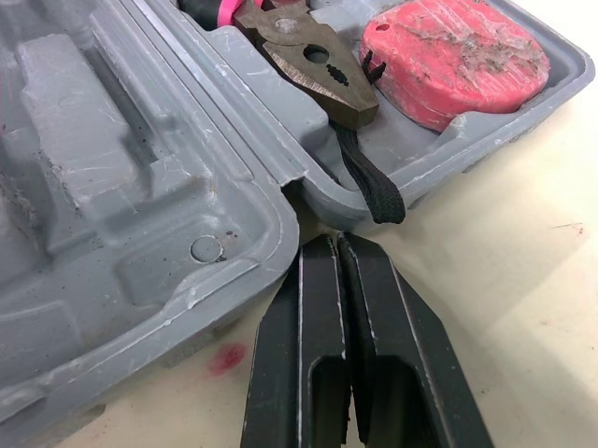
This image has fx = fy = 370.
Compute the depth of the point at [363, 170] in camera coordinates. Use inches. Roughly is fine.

4 inches

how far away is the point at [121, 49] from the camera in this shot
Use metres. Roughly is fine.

0.11 metres

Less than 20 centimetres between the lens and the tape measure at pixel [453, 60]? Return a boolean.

true

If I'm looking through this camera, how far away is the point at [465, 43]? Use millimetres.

114 millimetres

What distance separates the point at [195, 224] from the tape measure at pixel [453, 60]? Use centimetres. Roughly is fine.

9 centimetres

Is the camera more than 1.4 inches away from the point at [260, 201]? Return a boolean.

true

